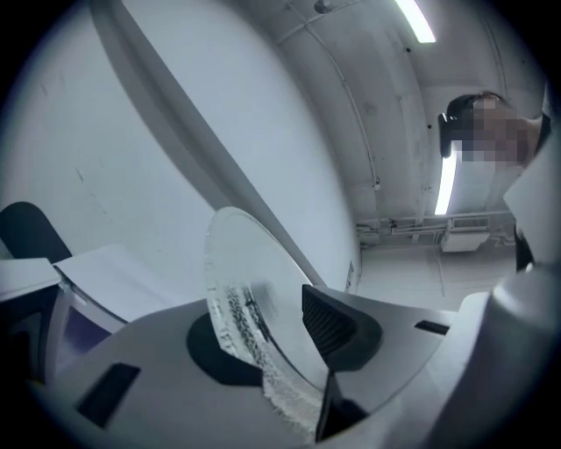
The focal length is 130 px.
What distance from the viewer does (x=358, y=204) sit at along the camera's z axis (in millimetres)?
2266

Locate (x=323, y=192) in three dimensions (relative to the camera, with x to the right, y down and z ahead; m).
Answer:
(0.404, -0.301, 1.256)

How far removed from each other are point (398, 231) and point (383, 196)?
3.125 feet

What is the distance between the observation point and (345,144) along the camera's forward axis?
5.319 feet

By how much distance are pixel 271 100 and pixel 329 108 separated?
1115 millimetres

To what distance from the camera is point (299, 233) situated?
2.911 feet

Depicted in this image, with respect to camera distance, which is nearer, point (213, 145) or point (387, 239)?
point (213, 145)

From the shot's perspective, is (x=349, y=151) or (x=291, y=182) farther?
(x=349, y=151)

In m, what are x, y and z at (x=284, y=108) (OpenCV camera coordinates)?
(0.019, -0.907, 0.854)

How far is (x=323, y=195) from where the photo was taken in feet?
4.178

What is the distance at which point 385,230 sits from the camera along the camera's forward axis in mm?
2408

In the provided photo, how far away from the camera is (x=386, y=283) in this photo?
2220 millimetres

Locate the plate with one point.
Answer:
(255,281)

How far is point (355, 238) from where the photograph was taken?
2.500 metres

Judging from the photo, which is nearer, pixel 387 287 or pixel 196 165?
pixel 196 165

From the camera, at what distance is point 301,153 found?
98.2 cm

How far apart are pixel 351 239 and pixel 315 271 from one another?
1508mm

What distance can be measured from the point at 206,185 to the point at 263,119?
516 millimetres
